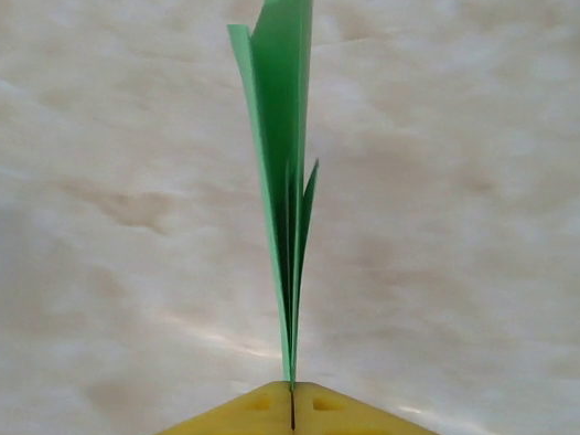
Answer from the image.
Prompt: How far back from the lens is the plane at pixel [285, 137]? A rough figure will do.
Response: 13 cm

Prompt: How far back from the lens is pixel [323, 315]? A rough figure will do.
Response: 25 cm

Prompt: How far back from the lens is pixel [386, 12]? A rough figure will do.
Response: 32 cm

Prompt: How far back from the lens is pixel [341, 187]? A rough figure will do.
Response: 28 cm

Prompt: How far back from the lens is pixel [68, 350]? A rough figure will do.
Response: 26 cm

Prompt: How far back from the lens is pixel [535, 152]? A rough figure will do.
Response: 28 cm

